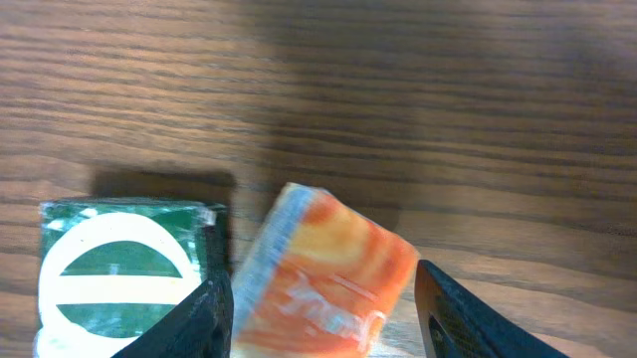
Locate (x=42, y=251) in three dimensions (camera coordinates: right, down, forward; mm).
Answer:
(-100, 27, 117)

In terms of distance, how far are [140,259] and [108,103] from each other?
0.244 ft

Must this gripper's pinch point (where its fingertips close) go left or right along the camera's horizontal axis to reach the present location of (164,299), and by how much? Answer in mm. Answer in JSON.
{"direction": "left", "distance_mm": 54}

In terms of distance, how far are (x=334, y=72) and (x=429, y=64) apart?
0.042m

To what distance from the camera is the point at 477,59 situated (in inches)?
5.66

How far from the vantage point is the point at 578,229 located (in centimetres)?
14.0

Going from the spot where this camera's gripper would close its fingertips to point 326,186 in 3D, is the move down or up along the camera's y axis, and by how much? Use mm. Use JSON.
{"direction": "up", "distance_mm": 31}

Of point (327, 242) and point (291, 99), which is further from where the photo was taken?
point (291, 99)

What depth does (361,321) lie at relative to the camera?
10.3 centimetres

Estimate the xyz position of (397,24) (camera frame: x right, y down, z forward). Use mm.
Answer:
(37, -69, 145)

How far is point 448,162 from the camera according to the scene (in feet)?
0.465

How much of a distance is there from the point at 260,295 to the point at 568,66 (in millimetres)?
163

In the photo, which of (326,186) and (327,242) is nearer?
(327,242)

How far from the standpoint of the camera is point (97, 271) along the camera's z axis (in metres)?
0.116

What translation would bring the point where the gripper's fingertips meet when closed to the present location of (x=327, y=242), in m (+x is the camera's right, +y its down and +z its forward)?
(0.004, -0.015, 0.004)

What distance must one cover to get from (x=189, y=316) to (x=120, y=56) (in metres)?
0.130

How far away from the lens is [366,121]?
0.143 m

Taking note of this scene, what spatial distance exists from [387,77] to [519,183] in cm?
7.4

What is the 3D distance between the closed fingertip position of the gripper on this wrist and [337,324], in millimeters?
14

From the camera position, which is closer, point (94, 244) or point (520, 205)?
point (94, 244)

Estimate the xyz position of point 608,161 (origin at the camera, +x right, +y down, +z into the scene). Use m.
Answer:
(0.129, -0.007, 0.141)

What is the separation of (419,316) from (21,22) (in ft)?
0.674

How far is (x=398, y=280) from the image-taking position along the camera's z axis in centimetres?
11.0

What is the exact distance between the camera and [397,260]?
11.0 centimetres

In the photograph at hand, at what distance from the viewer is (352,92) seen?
143 millimetres
